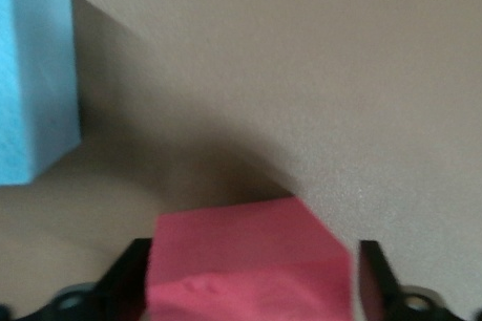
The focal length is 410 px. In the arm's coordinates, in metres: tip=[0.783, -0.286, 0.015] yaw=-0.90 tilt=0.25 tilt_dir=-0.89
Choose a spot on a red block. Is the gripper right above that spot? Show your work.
Red block: pixel (248, 252)
Where the gripper would land: (256, 268)
Gap right in the picture ≈ -0.008 m
Gap up in the picture ≈ 0.022 m
Picture right, in the arm's axes = (cos(yaw), sin(yaw)) = (cos(-0.90), sin(-0.90)) = (0.622, -0.783)
Picture up, in the arm's axes = (-sin(yaw), cos(yaw)) = (0.783, 0.622)
Move = gap right * picture right + gap up * picture up = -0.008 * (0.622, -0.783) + 0.022 * (0.783, 0.622) = (0.012, 0.020) m
New position = tip + move = (0.783, -0.286) + (0.012, 0.020) = (0.795, -0.266) m
Length of the move = sqrt(0.012^2 + 0.020^2) = 0.023 m
Lined up (within 0.02 m)? 0.023 >= 0.02, so no
